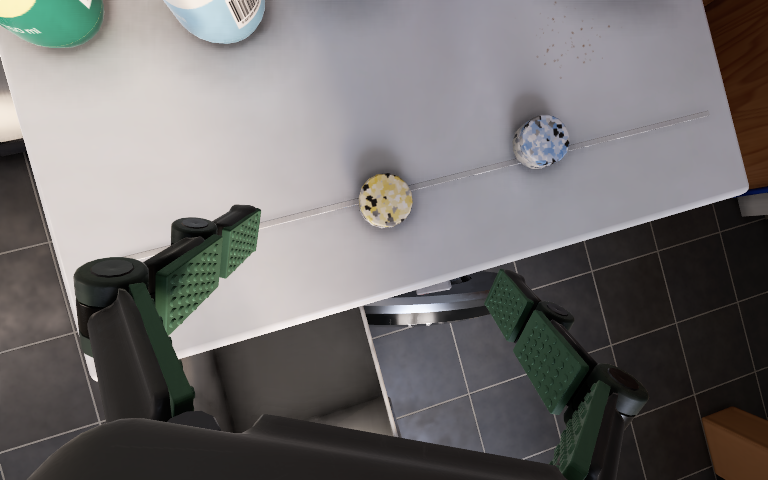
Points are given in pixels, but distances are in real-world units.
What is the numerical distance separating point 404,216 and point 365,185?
3.8 cm

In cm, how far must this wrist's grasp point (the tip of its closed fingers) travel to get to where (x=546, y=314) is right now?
8.3

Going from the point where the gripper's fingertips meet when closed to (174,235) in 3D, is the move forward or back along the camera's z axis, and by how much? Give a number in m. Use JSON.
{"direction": "back", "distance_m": 0.051}

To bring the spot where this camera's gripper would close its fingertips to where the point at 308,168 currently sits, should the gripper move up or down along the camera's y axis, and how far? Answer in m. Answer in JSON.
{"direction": "up", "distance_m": 0.069}

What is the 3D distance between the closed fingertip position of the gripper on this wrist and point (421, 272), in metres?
0.097

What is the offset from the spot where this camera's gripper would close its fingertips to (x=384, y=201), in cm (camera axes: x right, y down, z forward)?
(0.3, -4.1, 6.9)

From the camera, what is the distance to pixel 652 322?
1.242 metres

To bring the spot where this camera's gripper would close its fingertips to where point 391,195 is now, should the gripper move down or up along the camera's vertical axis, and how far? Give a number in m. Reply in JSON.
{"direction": "up", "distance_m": 0.046}

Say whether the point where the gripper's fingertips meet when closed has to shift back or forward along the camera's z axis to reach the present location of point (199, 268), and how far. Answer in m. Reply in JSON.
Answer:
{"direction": "back", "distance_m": 0.060}

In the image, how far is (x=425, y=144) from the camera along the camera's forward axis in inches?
10.32

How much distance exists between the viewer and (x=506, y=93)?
0.272m

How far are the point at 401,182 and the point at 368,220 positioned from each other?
3.9cm

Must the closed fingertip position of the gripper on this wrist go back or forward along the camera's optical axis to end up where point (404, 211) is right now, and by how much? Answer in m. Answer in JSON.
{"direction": "forward", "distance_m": 0.071}

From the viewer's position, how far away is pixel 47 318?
99.1 cm

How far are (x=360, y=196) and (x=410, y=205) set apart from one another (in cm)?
3.9

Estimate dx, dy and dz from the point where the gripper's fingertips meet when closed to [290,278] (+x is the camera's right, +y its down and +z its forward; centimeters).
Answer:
(-7.2, 1.9, 7.7)

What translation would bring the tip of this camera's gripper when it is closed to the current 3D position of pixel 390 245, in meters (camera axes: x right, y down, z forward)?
(0.008, -0.007, 0.087)

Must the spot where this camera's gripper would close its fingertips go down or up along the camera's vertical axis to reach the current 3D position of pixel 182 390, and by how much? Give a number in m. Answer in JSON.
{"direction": "down", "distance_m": 0.018}

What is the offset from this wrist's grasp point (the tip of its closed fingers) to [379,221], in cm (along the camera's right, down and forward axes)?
(-0.1, -2.6, 6.8)

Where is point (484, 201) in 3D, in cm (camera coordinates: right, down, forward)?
(8.6, -3.3, 26.7)
